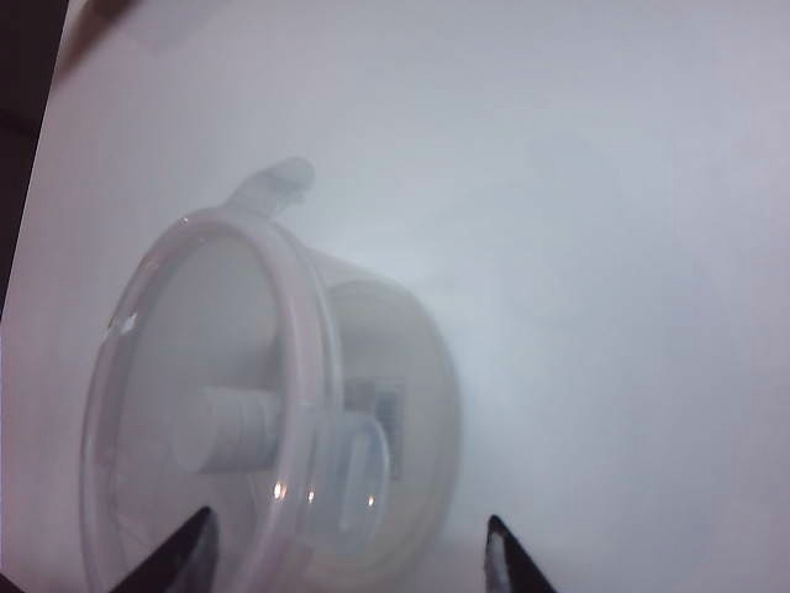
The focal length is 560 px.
### Checking alignment with the lid at (215, 410): does the arm go left or right?
left

### how much further forward from the fingertips to the lid at (215, 410)
A rough figure will do.
approximately 100 millimetres

